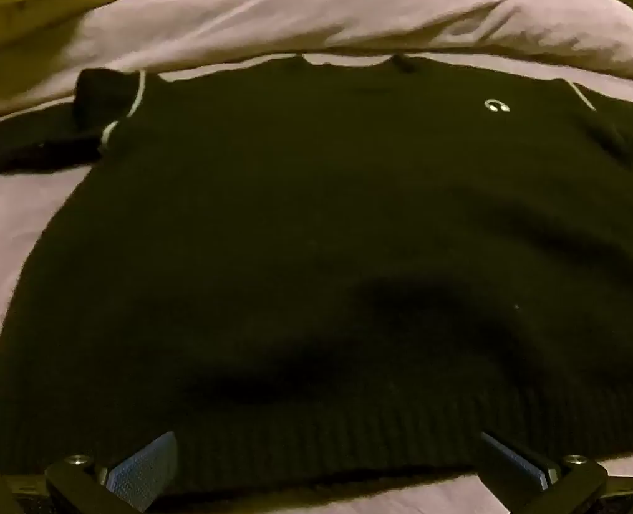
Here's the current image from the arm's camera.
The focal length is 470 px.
The surface at (241, 270) is how far from the camera?
1: 5.6 inches
2: 11.1 inches
3: 7.9 inches
2
Roughly how far is the surface at (241, 270) from the surface at (463, 499) in the actual scene?
1: 7.1 inches
2: 4.7 inches
3: 3.1 inches
1
Checking: how far is the surface at (396, 27) from my camera right now?
1: 8.2 inches
2: 51.5 inches
3: 28.0 inches
4: 15.2 inches
3
How far from the camera would you say the surface at (463, 499) is?
1: 12.3 inches
2: 7.4 inches
2
Estimate the distance between the camera and the surface at (65, 295).
1: 10.3 inches
2: 16.5 inches
1
Distance between the surface at (396, 27) and the surface at (65, 295) please
1: 55.6 inches
2: 116.5 inches
3: 26.5 inches
4: 244.0 inches
3
What is the depth value of the surface at (158, 148)?
1: 57.3 inches
2: 107.3 inches
3: 16.4 inches
4: 30.6 inches
3
